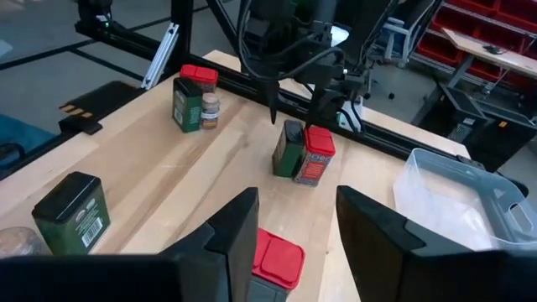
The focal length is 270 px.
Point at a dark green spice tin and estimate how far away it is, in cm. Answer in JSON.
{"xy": [70, 213], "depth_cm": 25.0}
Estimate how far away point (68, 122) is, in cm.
43.2
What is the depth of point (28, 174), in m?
0.35
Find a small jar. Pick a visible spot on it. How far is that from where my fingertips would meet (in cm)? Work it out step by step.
Where the fingertips would meet: at (296, 197), depth: about 10.9 cm
Small jar: at (211, 103), depth: about 48.3 cm
Forward = object depth - fingertip depth = 48.3 - 10.9 = 37.4 cm
Right of the fingertips: about -11.4 cm
Down from the fingertips: about -10.3 cm
Straight-line distance = sqrt(forward^2 + right^2 + down^2) = sqrt(37.4^2 + (-11.4)^2 + (-10.3)^2) = 40.4 cm
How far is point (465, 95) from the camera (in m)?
2.20
